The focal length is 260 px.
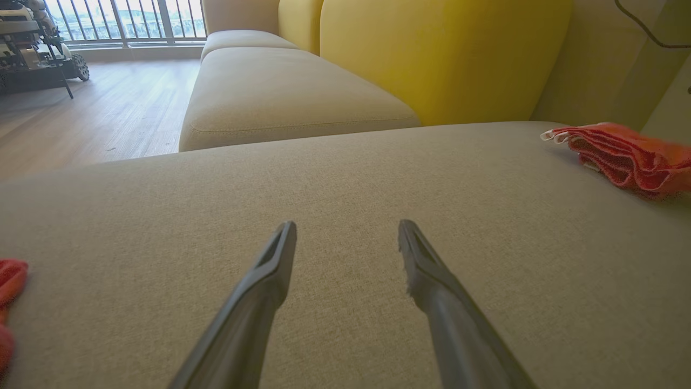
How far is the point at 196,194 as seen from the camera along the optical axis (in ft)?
0.829

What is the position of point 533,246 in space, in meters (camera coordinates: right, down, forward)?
(0.158, 0.034, 0.219)

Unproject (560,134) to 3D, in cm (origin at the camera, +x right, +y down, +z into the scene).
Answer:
(30.9, -10.3, 37.2)

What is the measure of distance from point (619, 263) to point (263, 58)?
1.212 meters

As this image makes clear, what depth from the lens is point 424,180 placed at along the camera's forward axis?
0.951 feet

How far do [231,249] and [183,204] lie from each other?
8.3 cm

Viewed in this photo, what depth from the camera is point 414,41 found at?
2.344 feet

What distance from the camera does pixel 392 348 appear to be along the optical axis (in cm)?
15.0

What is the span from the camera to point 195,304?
161 mm

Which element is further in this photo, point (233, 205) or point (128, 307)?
point (233, 205)

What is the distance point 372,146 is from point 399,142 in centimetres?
4.3

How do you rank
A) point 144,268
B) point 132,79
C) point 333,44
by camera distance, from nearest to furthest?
point 144,268
point 333,44
point 132,79

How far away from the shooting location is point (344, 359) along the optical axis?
0.144 meters

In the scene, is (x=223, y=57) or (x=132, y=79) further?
(x=132, y=79)

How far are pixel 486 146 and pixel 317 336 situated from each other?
0.359 m

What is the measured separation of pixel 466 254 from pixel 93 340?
247 millimetres

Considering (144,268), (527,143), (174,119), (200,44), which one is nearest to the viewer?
(144,268)

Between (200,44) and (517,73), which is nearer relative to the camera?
(517,73)

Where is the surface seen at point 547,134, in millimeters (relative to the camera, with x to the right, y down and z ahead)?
(315, -112, 403)

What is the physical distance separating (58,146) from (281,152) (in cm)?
148.7

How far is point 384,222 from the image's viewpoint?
22.9cm

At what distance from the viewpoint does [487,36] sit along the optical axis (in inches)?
22.33

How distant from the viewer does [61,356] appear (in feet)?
0.432
